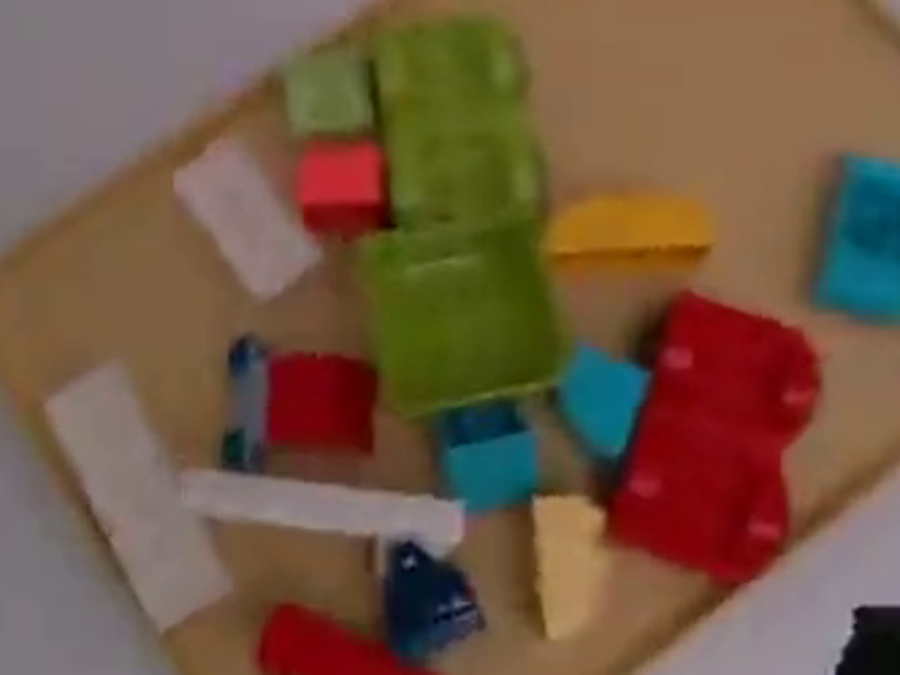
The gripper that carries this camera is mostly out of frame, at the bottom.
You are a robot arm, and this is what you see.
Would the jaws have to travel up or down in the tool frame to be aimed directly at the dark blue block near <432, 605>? To aim directly at the dark blue block near <432, 605>, the end effector must shift, in its own frame, down.
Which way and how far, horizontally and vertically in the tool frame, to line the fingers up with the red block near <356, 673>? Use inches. To line the gripper up with the red block near <356, 673> in its own frame, it should move 0.4 inches to the right and 7.9 inches down.
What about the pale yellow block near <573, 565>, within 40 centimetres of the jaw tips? Yes
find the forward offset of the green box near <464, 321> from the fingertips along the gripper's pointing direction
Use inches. The green box near <464, 321> is 10.6 inches ahead.
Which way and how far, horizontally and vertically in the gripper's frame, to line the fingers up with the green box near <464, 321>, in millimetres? To center the green box near <464, 321> on the tool axis, the gripper moves 49 millimetres to the right and 107 millimetres down.
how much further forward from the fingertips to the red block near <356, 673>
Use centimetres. 19.1 centimetres.
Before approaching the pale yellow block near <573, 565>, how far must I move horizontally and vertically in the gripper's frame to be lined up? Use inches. The in-plane displacement from the gripper axis to the pale yellow block near <573, 565> amounts to 3.3 inches to the right and 6.8 inches down.
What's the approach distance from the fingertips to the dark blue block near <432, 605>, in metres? 0.204 metres forward.
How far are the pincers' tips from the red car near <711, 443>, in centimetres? 31.2 centimetres.
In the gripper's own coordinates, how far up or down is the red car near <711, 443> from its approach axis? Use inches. For the arm to point straight at the red car near <711, 443>, its up/down shift in the tool frame is 5.6 inches down.
